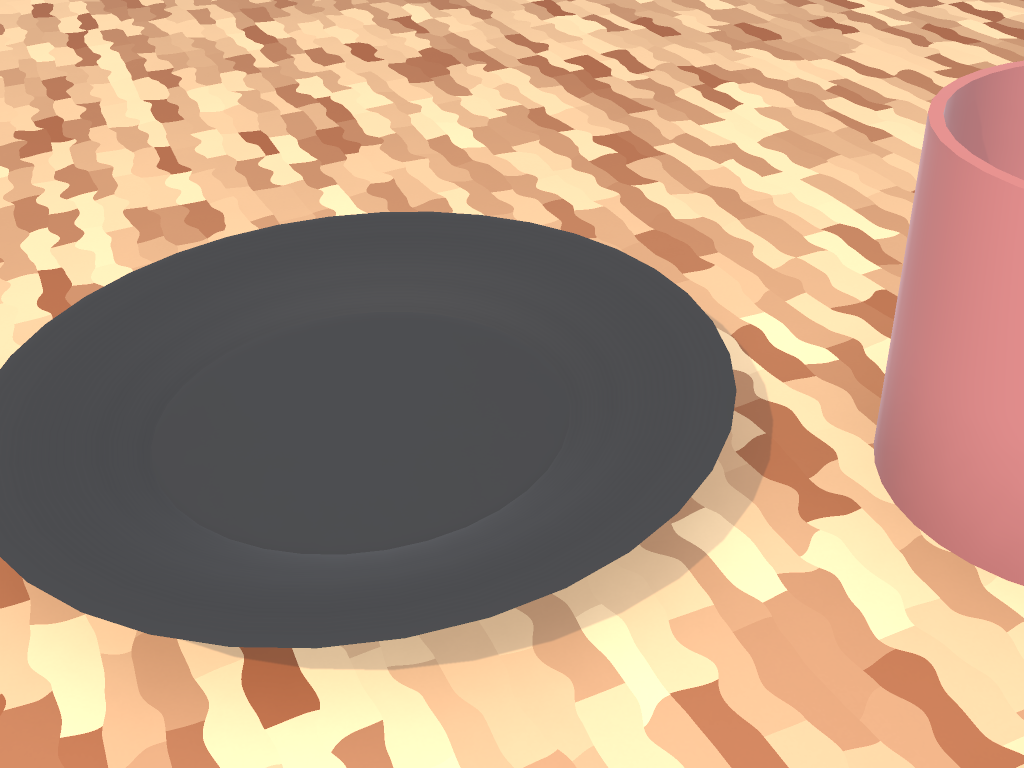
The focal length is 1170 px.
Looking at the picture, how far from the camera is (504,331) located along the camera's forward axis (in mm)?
331

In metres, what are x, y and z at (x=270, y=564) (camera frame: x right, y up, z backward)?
(-0.051, -0.038, -0.248)

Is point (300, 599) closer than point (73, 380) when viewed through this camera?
Yes

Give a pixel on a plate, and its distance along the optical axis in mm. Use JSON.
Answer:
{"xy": [355, 429], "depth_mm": 294}

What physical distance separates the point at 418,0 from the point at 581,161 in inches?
9.43

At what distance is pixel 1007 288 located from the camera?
21.9 cm

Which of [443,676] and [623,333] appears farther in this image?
[623,333]

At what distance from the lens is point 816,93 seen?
0.490 m

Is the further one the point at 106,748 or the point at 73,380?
the point at 73,380

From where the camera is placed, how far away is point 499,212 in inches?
15.97

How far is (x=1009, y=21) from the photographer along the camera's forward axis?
561mm

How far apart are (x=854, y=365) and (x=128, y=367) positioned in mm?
195

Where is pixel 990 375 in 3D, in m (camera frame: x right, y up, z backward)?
(0.093, 0.002, -0.229)

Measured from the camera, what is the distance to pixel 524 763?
0.696ft

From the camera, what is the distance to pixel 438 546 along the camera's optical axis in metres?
0.252

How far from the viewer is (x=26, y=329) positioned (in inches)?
13.80

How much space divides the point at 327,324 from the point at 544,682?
14.6cm
